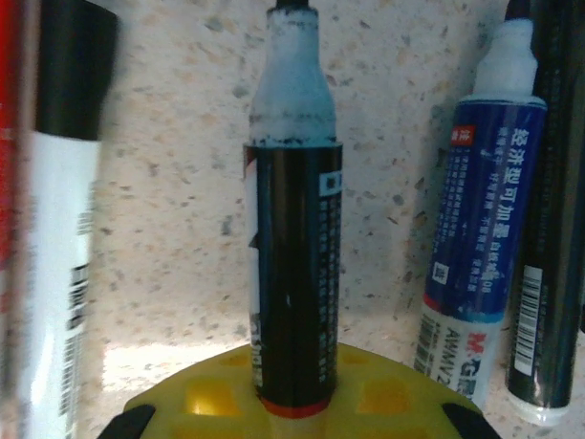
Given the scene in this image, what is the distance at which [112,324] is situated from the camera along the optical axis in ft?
0.37

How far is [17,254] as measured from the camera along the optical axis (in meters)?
0.11

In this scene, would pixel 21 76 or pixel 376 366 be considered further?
pixel 21 76

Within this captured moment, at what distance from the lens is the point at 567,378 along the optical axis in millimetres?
96

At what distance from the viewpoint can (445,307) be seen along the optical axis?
0.09 metres

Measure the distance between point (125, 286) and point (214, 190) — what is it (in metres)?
0.04

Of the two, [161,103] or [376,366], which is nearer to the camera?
[376,366]

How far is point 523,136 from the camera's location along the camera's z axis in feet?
0.26

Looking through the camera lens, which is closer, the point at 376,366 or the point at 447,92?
the point at 376,366

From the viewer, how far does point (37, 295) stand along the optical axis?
95 mm

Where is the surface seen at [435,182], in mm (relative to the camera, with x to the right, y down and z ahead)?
(38, -10, 100)

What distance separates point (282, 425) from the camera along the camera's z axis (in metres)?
0.07

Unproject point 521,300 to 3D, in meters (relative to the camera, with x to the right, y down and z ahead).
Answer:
(0.060, 0.021, 0.096)

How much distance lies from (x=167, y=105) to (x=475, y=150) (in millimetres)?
77

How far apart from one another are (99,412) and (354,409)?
0.10 meters

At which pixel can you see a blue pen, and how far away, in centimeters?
[477,230], 8.5 centimeters

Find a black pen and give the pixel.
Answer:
[292, 258]

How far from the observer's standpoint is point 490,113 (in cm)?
8.0

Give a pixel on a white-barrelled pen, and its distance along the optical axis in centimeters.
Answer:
(71, 230), 9.4 centimeters

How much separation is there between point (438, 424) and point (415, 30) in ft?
0.29
